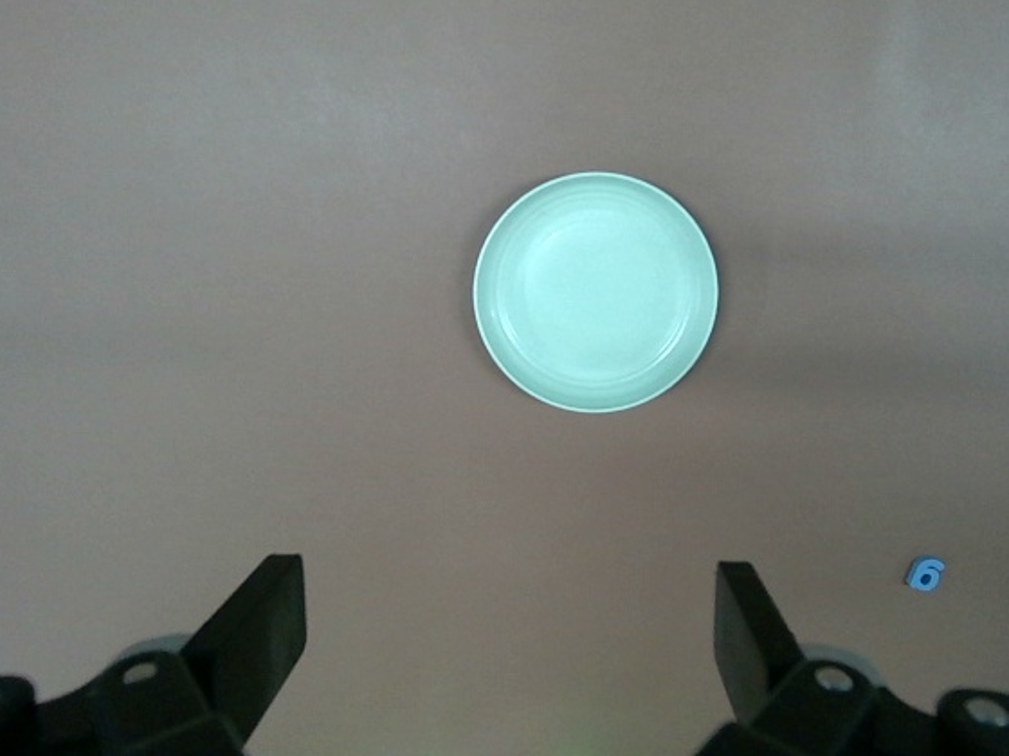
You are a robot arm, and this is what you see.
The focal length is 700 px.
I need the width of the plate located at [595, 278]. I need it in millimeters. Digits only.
200
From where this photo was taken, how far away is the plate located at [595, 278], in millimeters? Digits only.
590
